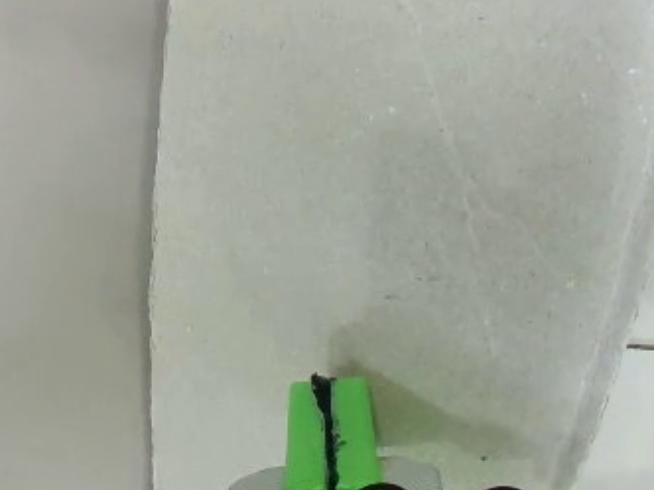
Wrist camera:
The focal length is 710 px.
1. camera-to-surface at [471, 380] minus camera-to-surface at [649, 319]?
-7.6 cm.
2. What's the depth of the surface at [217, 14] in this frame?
15.1 cm.
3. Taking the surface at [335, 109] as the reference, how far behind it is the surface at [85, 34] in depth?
3.4 cm.
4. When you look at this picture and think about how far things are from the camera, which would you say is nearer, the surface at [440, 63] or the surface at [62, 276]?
The surface at [440, 63].
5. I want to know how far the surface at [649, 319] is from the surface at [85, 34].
20.8 cm.
